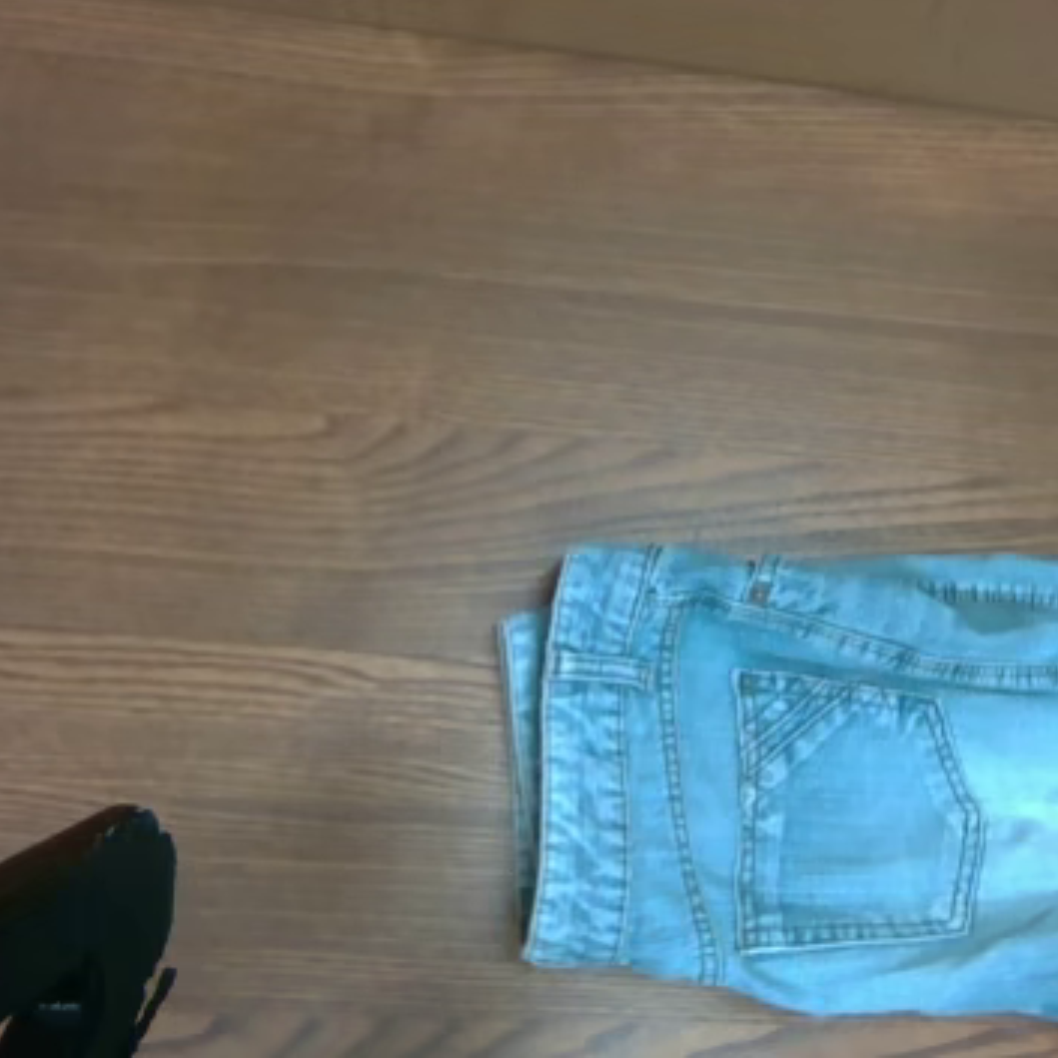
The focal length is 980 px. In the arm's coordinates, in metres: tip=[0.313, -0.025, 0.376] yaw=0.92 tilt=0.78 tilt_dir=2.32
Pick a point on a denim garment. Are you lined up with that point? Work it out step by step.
Denim garment: at (843, 744)
Where the gripper would land if it went straight down: (499, 841)
Error right in the image ≈ 0.165 m
Error up in the image ≈ 0.047 m
Image right, in the arm's axes = (cos(yaw), sin(yaw)) = (cos(0.92), sin(0.92)) = (0.606, 0.796)
Image up, in the arm's axes = (-sin(yaw), cos(yaw)) = (-0.796, 0.606)
Move = error right · image right + error up · image up = 0.165 · (0.606, 0.796) + 0.047 · (-0.796, 0.606) = (0.063, 0.160) m
Goal = tip + move = (0.313, -0.025) + (0.063, 0.160) = (0.376, 0.135) m
Length of the move = √(0.063² + 0.160²) = 0.172 m
Lined up (within 0.02 m)? 0.172 ≥ 0.02, so no
